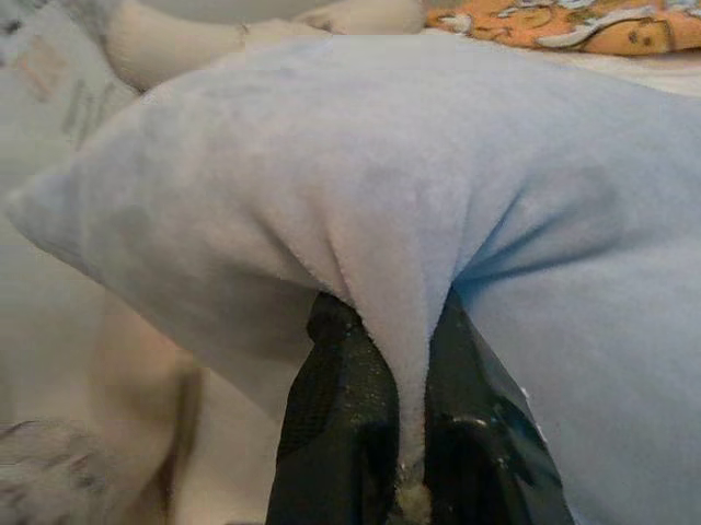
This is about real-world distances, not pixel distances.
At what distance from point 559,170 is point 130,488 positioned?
0.998 ft

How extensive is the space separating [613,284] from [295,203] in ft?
0.23

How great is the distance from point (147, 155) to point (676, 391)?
14.8cm

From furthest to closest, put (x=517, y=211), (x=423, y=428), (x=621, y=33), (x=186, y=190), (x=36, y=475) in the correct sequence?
(x=621, y=33) → (x=36, y=475) → (x=186, y=190) → (x=517, y=211) → (x=423, y=428)

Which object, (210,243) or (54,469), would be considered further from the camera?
(54,469)

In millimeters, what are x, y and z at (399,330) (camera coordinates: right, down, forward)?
(6, 10, 66)

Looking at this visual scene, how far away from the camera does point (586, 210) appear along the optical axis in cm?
10.0

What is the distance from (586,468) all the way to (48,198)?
213 mm

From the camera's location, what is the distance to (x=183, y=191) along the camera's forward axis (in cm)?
11.5

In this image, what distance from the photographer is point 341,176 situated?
75 millimetres

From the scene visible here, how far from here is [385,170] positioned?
0.243ft

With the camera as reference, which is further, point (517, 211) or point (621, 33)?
point (621, 33)

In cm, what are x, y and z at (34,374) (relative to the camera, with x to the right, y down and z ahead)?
(-18.4, 6.4, 25.8)

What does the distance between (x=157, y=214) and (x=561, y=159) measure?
0.10 meters

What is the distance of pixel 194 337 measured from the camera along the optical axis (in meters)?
0.16

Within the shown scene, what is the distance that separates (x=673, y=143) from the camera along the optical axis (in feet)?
0.40

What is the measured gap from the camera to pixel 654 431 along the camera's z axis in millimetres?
84

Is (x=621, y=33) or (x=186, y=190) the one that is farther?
(x=621, y=33)

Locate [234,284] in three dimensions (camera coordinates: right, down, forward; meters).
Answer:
(-0.029, 0.005, 0.110)

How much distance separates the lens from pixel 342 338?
69mm

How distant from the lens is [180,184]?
0.385 ft

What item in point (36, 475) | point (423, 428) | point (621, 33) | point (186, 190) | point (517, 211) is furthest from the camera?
point (621, 33)

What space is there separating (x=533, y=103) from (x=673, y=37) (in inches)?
36.32
